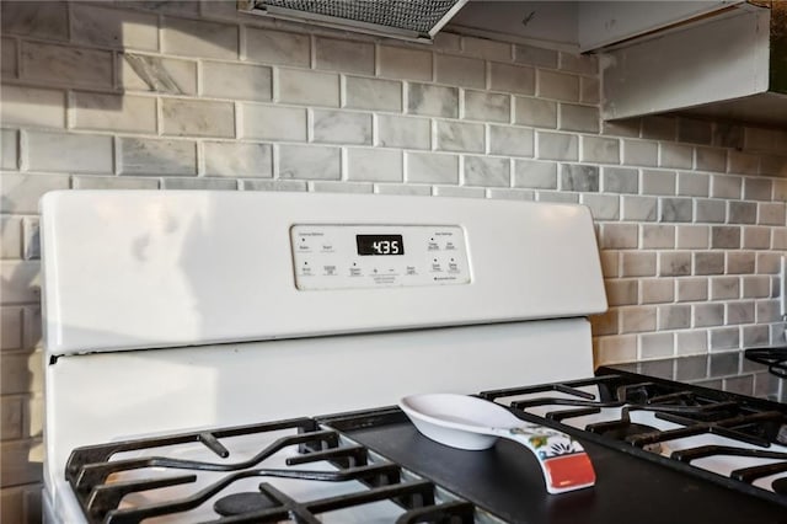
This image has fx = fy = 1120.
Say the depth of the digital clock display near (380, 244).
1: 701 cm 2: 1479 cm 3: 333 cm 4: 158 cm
4
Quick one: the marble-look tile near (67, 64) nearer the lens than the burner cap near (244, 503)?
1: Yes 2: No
2
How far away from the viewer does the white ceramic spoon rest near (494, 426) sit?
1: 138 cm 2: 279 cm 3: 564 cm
1
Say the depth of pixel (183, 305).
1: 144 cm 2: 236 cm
1
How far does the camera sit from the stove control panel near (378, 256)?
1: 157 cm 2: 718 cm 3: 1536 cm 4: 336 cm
1
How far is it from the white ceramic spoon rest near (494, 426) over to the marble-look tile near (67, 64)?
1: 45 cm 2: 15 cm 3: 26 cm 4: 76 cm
4
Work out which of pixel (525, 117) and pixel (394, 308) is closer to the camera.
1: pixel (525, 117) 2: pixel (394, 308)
2
